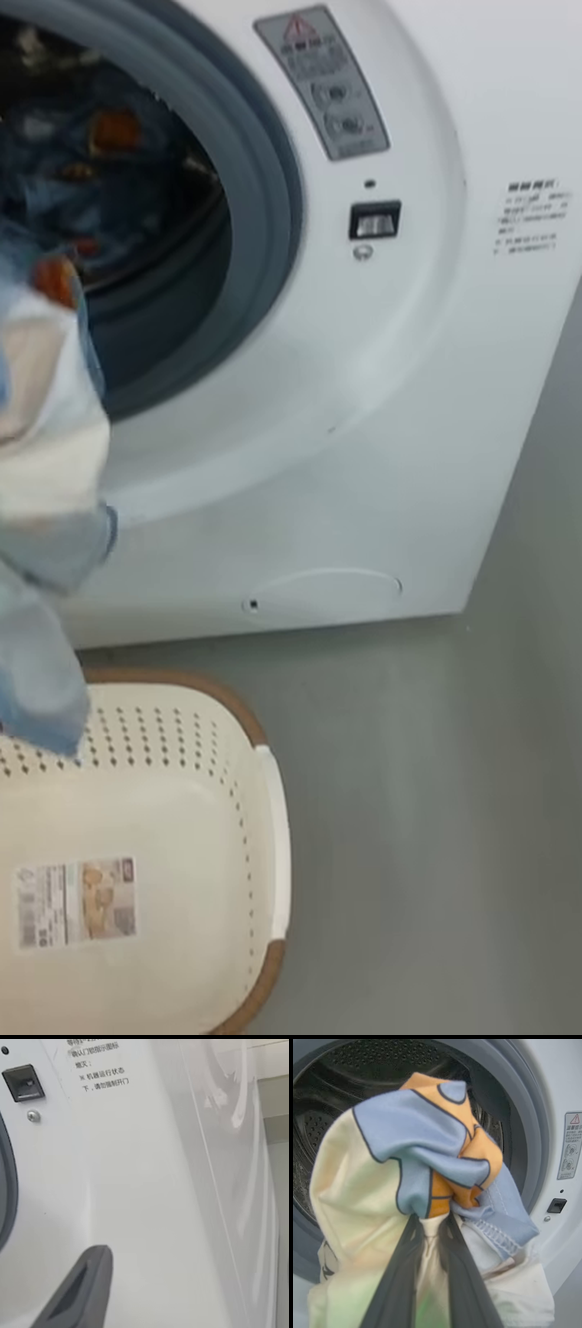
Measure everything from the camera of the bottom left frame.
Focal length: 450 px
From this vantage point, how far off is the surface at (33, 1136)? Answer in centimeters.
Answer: ~31.3 centimeters
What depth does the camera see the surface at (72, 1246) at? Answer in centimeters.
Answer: ~35.8 centimeters
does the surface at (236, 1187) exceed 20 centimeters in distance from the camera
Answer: yes
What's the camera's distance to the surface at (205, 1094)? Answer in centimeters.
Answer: ~32.1 centimeters
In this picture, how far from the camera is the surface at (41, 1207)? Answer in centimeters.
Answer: ~34.9 centimeters
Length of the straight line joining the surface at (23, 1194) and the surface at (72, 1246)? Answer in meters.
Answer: ~0.054 meters
